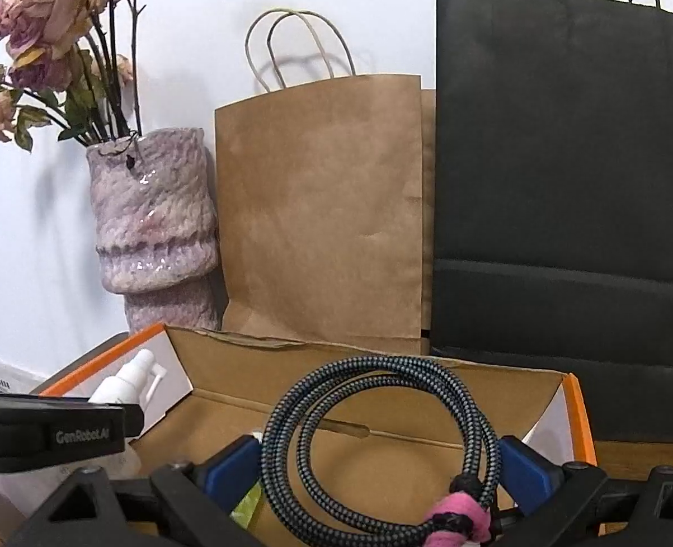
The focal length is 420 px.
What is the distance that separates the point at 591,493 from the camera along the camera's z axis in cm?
6.5

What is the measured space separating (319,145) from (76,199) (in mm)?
441

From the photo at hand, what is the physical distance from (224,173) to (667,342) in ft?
1.36

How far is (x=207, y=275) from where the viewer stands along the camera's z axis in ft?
1.42

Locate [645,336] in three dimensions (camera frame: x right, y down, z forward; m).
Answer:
(0.217, 0.036, 0.232)

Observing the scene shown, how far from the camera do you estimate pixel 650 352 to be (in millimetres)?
232

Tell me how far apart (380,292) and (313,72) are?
232 mm

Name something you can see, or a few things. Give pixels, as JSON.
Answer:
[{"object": "coiled braided cable", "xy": [384, 454]}]

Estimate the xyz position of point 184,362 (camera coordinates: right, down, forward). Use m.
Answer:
(-0.139, 0.076, 0.354)

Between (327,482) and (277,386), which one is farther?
(277,386)

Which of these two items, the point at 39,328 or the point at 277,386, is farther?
the point at 39,328

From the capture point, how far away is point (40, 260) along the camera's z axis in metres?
0.62

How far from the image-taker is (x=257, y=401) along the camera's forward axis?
333mm

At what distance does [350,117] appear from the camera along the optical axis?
1.069 feet

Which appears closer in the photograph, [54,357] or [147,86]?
[147,86]

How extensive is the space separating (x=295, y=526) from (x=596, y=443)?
260mm

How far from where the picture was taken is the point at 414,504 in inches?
8.74

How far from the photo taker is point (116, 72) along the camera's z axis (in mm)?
297
